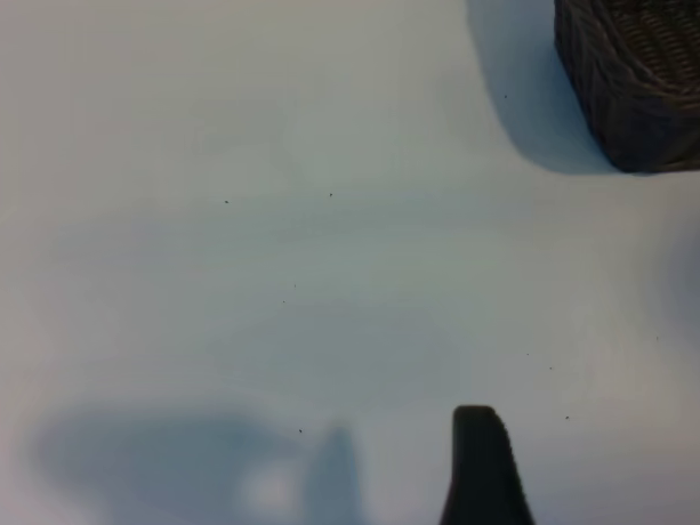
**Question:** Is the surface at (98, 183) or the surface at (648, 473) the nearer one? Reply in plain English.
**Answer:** the surface at (648, 473)

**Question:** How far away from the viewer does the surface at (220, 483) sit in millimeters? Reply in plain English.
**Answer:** Roughly 267 mm from the viewpoint.

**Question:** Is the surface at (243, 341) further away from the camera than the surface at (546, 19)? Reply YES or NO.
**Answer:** NO

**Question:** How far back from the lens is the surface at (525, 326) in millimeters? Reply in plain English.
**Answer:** I'd say 301 mm.

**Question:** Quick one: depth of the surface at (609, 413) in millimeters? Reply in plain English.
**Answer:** It's roughly 280 mm from the lens.

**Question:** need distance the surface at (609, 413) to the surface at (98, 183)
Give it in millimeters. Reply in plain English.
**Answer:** 300 mm

